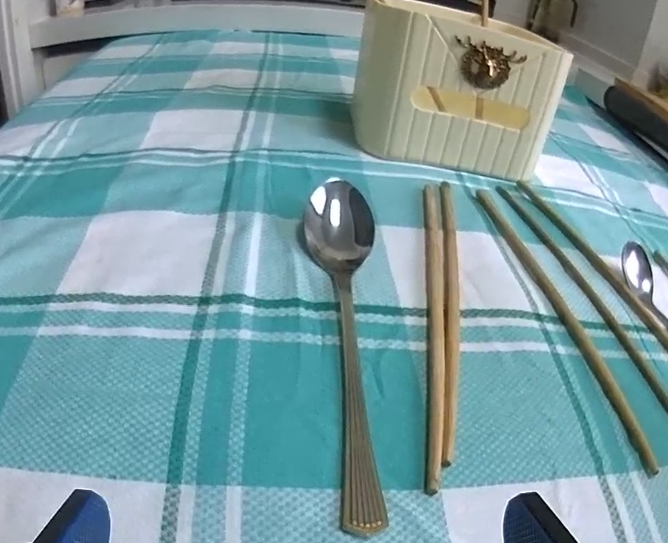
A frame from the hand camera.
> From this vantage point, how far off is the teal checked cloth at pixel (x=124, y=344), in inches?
7.6 inches
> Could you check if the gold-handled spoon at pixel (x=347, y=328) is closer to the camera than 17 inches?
yep
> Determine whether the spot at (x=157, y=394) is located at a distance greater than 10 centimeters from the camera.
yep
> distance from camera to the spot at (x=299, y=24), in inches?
29.3 inches
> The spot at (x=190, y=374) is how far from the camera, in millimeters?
184 millimeters
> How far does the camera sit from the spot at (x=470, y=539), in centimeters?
14.2 centimeters
